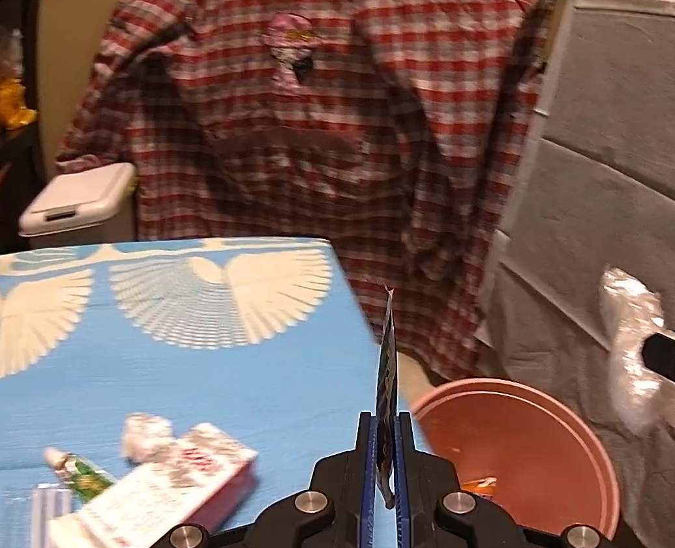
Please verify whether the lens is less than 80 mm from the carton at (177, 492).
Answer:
no
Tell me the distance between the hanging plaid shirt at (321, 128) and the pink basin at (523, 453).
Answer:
about 583 mm
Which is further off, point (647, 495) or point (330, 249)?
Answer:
point (330, 249)
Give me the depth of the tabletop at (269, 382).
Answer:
about 335 mm
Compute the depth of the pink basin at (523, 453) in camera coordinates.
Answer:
about 425 mm
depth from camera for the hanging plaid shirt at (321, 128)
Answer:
about 650 mm
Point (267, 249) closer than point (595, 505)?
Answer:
no
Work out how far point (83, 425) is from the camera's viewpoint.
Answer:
about 268 mm
